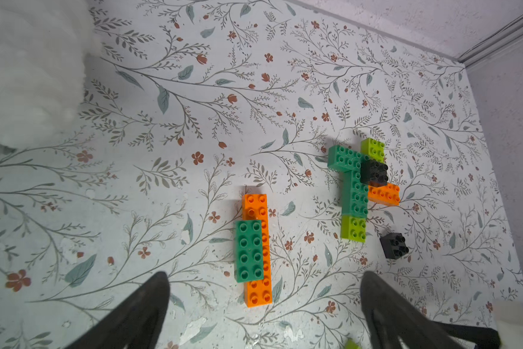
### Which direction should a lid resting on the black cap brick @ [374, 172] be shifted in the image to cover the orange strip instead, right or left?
left

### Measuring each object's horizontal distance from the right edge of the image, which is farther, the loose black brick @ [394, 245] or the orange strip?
the orange strip

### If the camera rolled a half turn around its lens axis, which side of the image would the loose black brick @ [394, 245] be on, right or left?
left

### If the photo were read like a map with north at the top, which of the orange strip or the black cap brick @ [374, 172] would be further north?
the black cap brick

